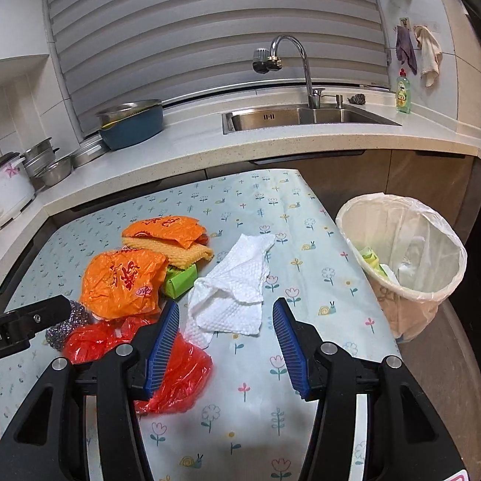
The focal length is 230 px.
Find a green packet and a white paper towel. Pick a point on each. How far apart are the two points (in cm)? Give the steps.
Green packet: pixel (180, 281), depth ≈ 25.5 cm
White paper towel: pixel (225, 301), depth ≈ 24.1 cm
Offset in the image plane ≈ 5.5 cm
Depth offset = 25.5 − 24.1 = 1.4 cm
Distance = √(offset in the image plane² + depth offset²) = √(5.5² + 1.4²) = 5.7 cm
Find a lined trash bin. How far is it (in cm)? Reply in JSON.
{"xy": [410, 237], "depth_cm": 36.0}
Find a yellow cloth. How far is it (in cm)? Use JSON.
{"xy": [182, 257], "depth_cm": 26.5}
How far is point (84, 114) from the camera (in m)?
0.87
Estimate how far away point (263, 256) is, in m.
0.28
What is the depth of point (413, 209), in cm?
33.3
